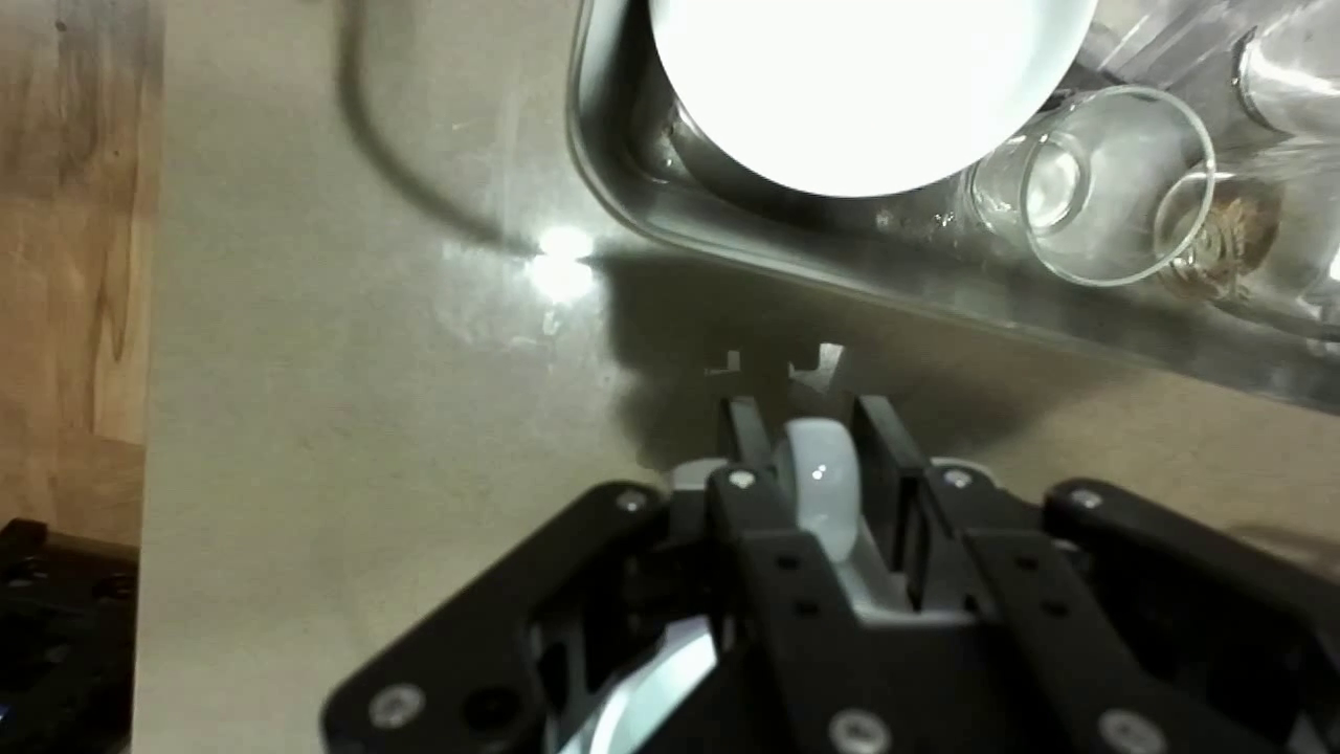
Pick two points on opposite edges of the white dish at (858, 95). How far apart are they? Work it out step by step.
Physical span ≈ 13.4 cm
Edges: (679, 98), (1046, 98)
Span in the image = 1046 − 679 = 367 px
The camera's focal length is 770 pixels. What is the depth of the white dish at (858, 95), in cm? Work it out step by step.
Distance = focal length × physical span / span in the image = 770 × 13.4 / 367 = 28.1 cm
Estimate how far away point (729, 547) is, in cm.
10.2
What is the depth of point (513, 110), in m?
0.19
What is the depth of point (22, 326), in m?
1.17
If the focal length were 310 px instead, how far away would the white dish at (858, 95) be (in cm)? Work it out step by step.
Distance = focal length × physical span / span in the image = 310 × 13.4 / 367 = 11.3 cm
